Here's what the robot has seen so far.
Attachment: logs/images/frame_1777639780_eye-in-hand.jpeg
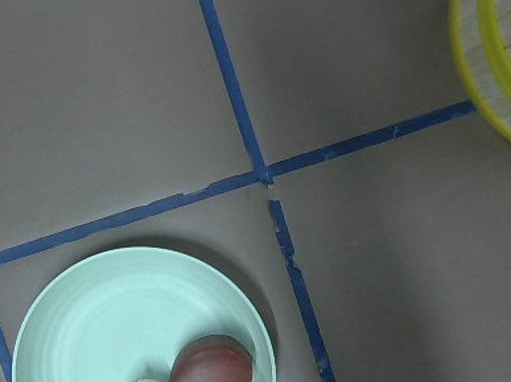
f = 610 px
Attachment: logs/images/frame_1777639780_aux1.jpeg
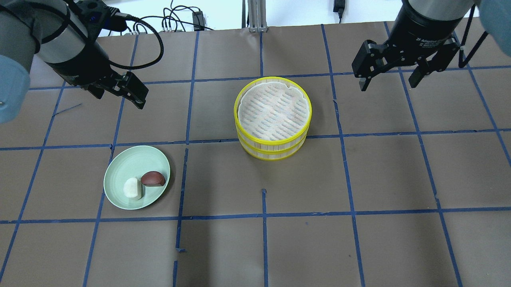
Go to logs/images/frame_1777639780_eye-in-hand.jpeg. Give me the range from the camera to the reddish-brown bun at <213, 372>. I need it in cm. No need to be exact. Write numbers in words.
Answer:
Forty-four centimetres.
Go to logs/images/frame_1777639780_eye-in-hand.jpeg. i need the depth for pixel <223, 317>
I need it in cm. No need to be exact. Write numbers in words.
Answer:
Forty-seven centimetres.
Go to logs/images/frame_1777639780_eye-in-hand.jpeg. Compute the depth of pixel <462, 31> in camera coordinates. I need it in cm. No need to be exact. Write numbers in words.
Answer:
Forty-five centimetres.
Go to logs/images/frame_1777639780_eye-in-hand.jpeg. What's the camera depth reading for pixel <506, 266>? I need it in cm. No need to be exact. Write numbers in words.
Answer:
Forty-eight centimetres.
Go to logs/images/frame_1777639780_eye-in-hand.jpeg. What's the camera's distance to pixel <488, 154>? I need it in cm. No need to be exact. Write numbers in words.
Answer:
Forty-eight centimetres.
